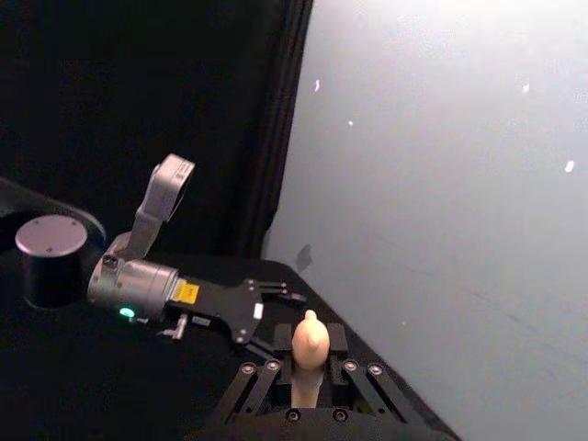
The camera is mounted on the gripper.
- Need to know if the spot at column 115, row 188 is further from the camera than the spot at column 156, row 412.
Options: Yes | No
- Yes
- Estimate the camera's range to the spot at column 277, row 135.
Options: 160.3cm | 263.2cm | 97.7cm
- 97.7cm
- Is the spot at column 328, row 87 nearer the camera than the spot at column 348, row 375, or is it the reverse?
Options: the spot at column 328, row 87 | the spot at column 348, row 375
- the spot at column 348, row 375
